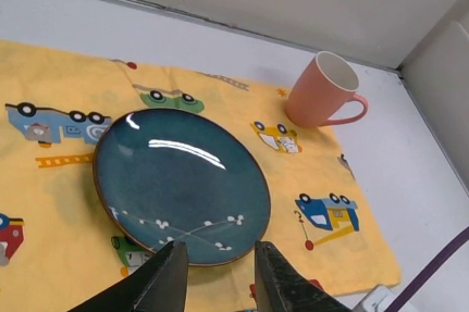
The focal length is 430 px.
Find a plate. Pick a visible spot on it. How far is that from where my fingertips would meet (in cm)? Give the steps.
Where the fingertips would meet: pixel (218, 248), depth ~ 14.9 cm
Plate: pixel (177, 179), depth ~ 50.4 cm
Forward = object depth - fingertip depth = 50.4 - 14.9 = 35.5 cm
Right of the fingertips ~ -6.1 cm
Down from the fingertips ~ -4.2 cm
Total distance = sqrt(forward**2 + right**2 + down**2) = sqrt(35.5**2 + (-6.1)**2 + (-4.2)**2) = 36.3 cm
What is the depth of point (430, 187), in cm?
78.0
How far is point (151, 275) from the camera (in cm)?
10.6
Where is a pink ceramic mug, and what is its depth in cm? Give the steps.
Position in the image: (326, 84)
Edges: (310, 126), (352, 68)
Size in the image = sqrt((352 - 310)**2 + (126 - 68)**2) = 72 px
Real size ~ 10.7 cm
Depth = focal length * real size / size in the image = 430 * 10.7 / 72 = 63.9 cm
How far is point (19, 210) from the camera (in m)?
0.40
